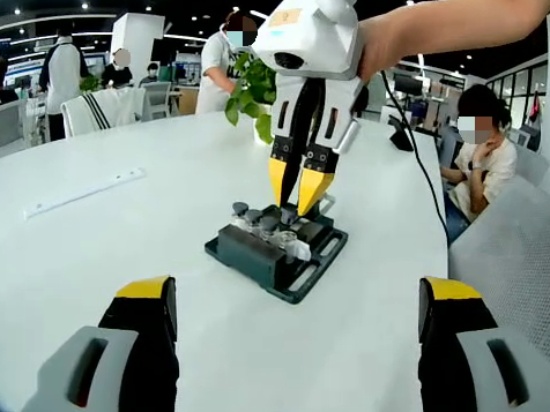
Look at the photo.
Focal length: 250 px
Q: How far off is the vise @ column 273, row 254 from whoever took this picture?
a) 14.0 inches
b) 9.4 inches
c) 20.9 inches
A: b) 9.4 inches
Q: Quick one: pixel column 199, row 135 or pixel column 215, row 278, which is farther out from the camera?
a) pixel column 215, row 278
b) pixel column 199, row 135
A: b) pixel column 199, row 135
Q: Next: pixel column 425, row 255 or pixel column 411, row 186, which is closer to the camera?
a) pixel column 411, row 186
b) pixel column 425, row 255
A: b) pixel column 425, row 255
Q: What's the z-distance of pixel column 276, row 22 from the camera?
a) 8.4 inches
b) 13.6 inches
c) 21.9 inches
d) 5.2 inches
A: d) 5.2 inches
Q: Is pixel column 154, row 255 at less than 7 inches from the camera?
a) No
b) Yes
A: a) No
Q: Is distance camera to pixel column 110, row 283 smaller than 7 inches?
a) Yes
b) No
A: b) No
